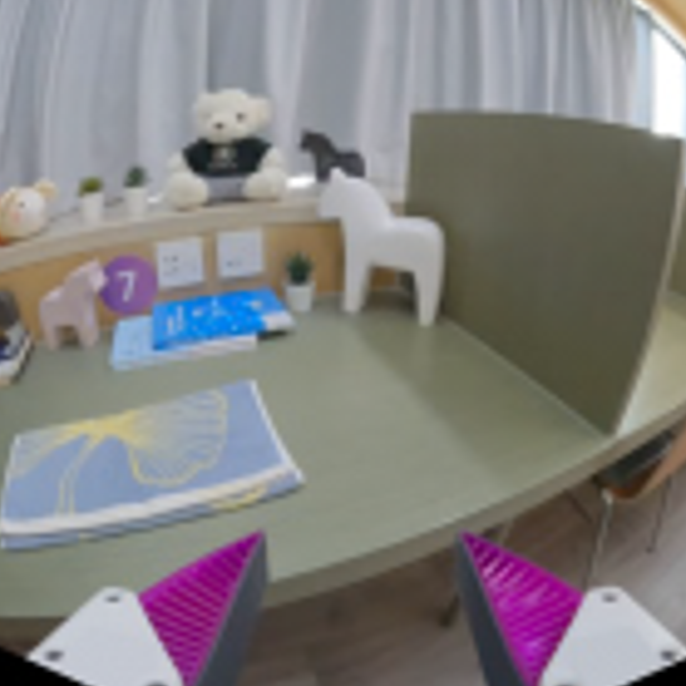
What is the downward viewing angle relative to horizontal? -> 28°
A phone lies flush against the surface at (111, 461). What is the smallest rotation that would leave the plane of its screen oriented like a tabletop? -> 2°
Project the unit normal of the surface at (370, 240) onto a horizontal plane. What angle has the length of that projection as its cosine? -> 1°
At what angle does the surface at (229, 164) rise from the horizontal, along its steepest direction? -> 81°
